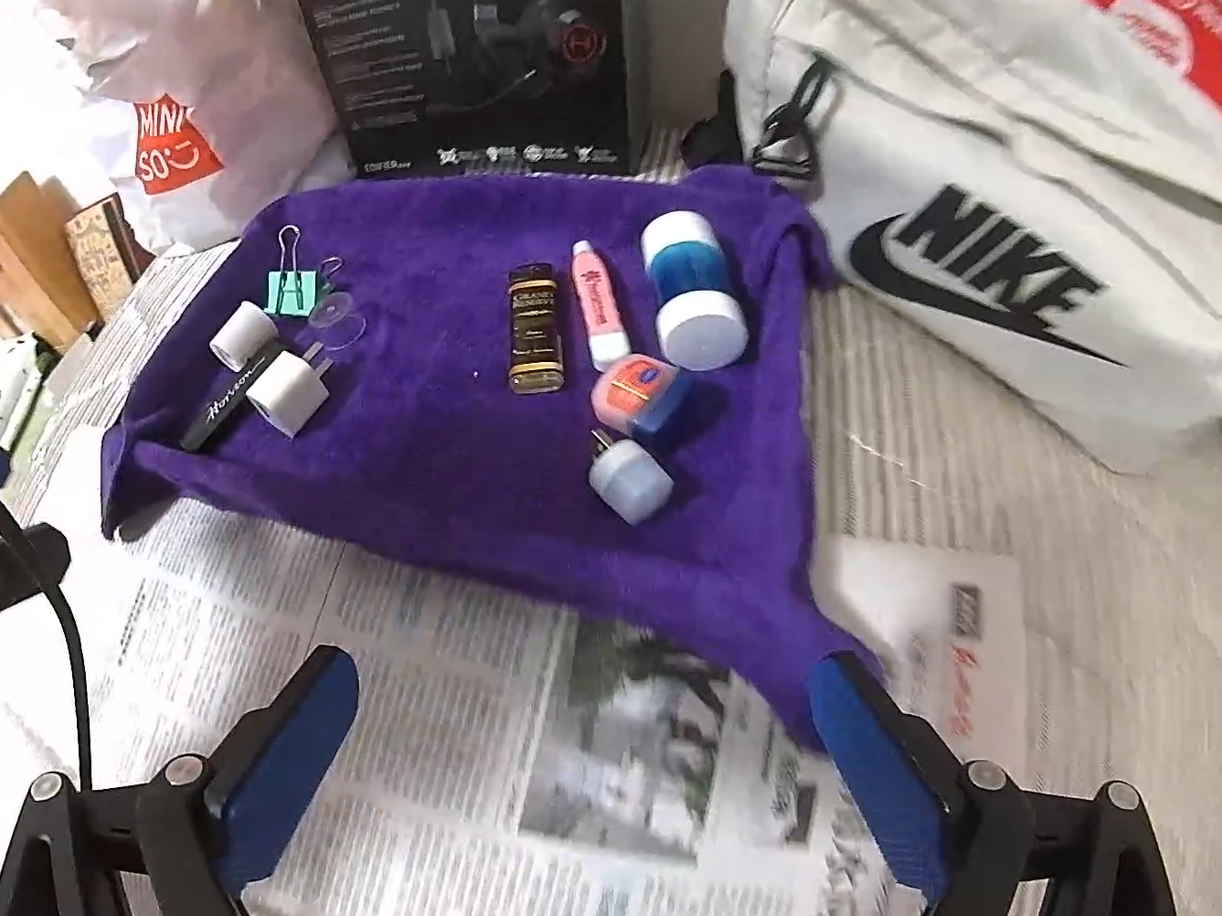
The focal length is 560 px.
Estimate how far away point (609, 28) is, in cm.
23.7
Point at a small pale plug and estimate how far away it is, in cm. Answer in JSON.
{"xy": [628, 475], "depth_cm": 19.4}
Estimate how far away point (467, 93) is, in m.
0.289
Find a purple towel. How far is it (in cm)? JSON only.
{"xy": [428, 475], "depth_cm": 22.7}
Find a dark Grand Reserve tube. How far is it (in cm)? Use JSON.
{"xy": [536, 329], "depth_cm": 24.7}
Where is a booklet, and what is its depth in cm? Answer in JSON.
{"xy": [957, 631], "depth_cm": 17.0}
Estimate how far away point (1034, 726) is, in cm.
15.3
